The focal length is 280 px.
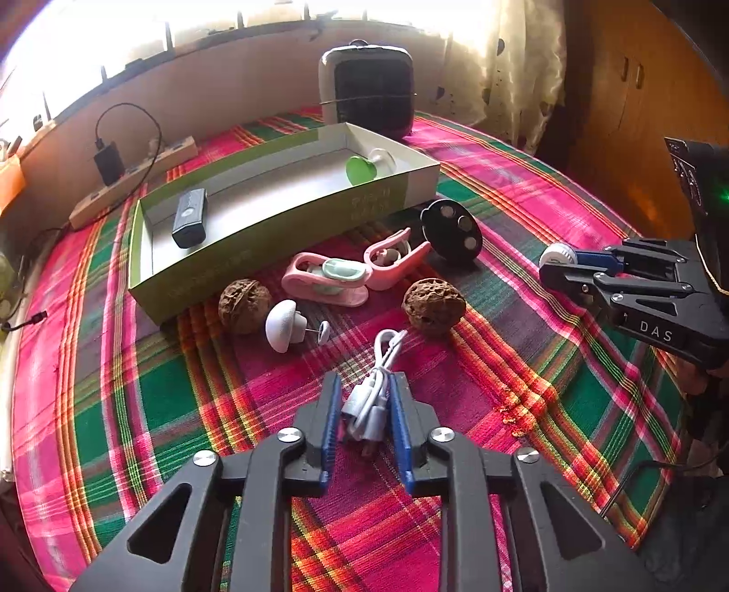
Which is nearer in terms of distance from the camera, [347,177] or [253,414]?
[253,414]

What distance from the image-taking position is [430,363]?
136 mm

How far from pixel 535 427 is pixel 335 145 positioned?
324mm

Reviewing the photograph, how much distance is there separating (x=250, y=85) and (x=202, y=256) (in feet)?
1.618

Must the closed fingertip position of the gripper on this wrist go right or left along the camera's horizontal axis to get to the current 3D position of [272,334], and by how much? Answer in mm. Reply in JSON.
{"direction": "left", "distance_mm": 42}

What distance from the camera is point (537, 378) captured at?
0.418ft

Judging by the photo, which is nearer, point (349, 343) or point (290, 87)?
point (349, 343)

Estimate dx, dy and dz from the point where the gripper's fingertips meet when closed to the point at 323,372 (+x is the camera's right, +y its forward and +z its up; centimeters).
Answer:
(-2.0, 0.3, 0.4)

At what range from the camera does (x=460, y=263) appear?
0.179 meters

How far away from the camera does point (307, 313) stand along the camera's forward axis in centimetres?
15.5

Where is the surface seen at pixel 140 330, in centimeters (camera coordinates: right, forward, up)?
(-15.1, 14.5, -1.4)

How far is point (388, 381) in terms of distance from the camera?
11.8 centimetres

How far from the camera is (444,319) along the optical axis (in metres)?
0.130

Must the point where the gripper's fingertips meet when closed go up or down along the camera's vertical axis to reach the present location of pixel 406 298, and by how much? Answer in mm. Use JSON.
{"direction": "up", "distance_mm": 40}

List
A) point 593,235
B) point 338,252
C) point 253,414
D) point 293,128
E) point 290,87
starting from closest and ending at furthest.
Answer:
point 253,414, point 338,252, point 593,235, point 293,128, point 290,87

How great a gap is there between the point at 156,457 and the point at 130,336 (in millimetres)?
89

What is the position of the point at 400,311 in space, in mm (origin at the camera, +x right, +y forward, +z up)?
(20, 156, -1)

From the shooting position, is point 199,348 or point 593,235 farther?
point 593,235

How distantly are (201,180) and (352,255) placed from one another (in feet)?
0.597

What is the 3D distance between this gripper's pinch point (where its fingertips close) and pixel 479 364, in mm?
60

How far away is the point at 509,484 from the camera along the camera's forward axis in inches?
2.41

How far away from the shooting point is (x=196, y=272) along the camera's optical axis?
0.142 metres

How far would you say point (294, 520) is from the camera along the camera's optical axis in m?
0.090

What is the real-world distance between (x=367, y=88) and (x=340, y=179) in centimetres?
13.6

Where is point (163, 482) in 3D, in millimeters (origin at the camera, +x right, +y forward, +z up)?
(-99, 92, -86)

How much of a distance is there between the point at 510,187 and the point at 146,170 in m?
0.501

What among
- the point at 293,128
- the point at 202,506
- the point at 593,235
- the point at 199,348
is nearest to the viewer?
the point at 202,506
